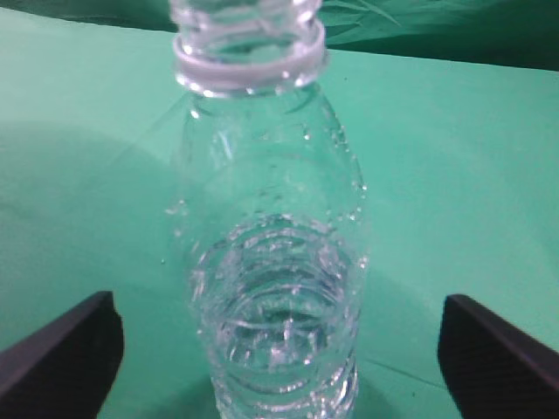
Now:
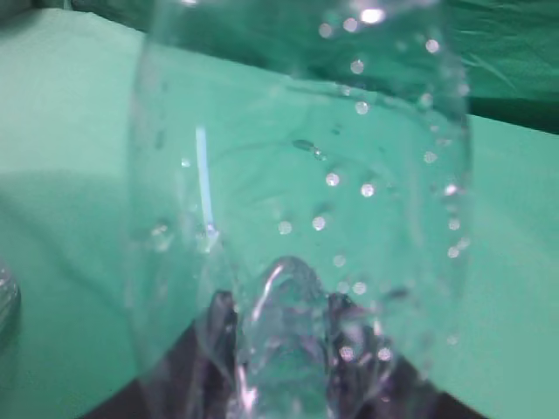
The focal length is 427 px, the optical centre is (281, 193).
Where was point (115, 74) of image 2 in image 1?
[19, 47]
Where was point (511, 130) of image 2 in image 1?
[402, 58]
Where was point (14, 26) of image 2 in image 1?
out of view
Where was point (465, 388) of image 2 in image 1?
[390, 221]
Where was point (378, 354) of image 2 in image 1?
on the gripper
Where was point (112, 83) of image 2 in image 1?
[16, 53]
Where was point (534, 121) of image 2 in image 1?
[420, 53]
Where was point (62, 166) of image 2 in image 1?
out of view
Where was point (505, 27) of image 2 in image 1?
out of view
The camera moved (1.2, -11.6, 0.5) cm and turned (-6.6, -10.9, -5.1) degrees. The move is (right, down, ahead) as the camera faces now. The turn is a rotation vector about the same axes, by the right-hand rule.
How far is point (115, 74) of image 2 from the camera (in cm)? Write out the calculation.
In image 1: (19, 47)
Lens distortion: small
With the camera's turn undone = (19, 47) rotated by (6.6, 10.9, 5.1) degrees = (126, -13)
Shift in y = -13 − 74 = -87 px
Pixels from centre = -13 − 193 = -206 px
Depth = (focal length × move down − pixels from centre × move ahead) / shift = (427 × (-11.6) − (-206) × 0.5) / (-87) = (-4953.2 − (-103)) / (-87) = -4850.2 / (-87) = 55.7 cm
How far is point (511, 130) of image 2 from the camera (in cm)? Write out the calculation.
In image 1: (402, 58)
Lens distortion: small
With the camera's turn undone = (402, 58) rotated by (6.6, 10.9, 5.1) degrees = (520, 5)
Shift in y = 5 − 130 = -125 px
Pixels from centre = 5 − 193 = -188 px
Depth = (focal length × move down − pixels from centre × move ahead) / shift = (427 × (-11.6) − (-188) × 0.5) / (-125) = (-4953.2 − (-94)) / (-125) = -4859.2 / (-125) = 38.9 cm
